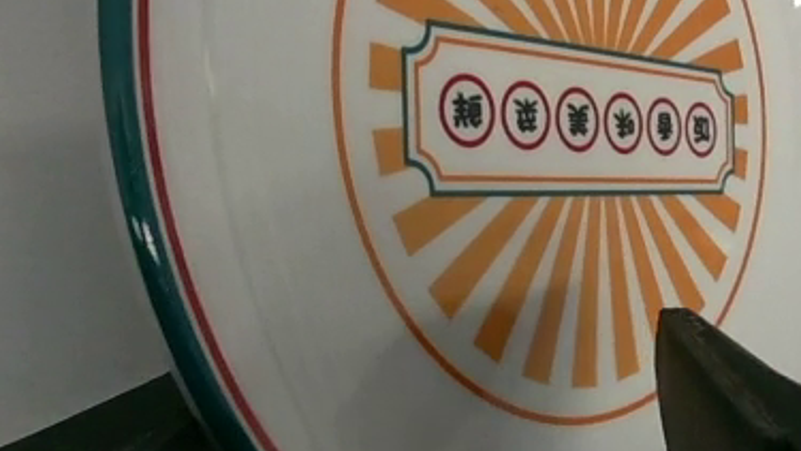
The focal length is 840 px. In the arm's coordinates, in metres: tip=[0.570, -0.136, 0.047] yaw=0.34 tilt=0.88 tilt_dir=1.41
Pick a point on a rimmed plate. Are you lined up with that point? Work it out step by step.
Rimmed plate: pixel (515, 20)
Spot straight below the gripper: (481, 325)
Error right in the image ≈ 0.007 m
Error up in the image ≈ 0.053 m
Image right, in the arm's axes = (cos(yaw), sin(yaw)) = (cos(0.34), sin(0.34)) = (0.943, 0.333)
Image up, in the arm's axes = (-sin(yaw), cos(yaw)) = (-0.333, 0.943)
Move = error right * image right + error up * image up = 0.007 * (0.943, 0.333) + 0.053 * (-0.333, 0.943) = (-0.011, 0.052) m
New position = tip + move = (0.570, -0.136) + (-0.011, 0.052) = (0.559, -0.084) m
Length of the move = sqrt((-0.011)^2 + 0.052^2) = 0.053 m
Lined up (within 0.02 m)? 0.053 >= 0.02, so no
